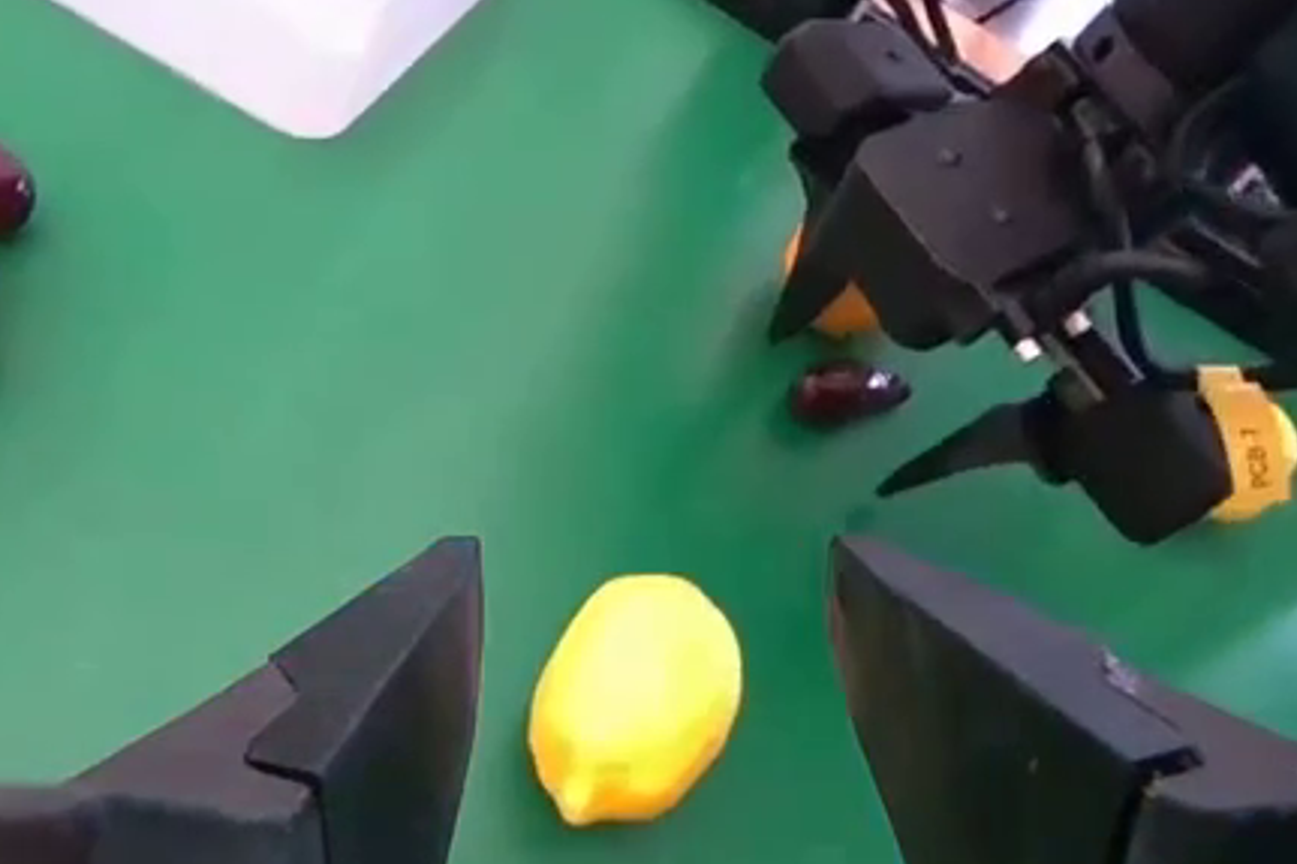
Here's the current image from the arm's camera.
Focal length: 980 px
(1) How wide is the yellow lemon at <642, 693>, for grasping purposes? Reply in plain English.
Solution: Around 5.3cm across.
